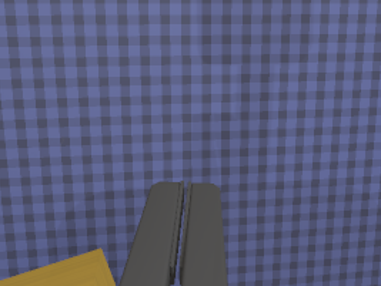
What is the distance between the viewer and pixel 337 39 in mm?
173

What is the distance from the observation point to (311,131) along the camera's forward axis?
188mm

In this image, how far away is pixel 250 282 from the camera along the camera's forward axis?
213 mm

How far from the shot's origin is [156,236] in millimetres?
94
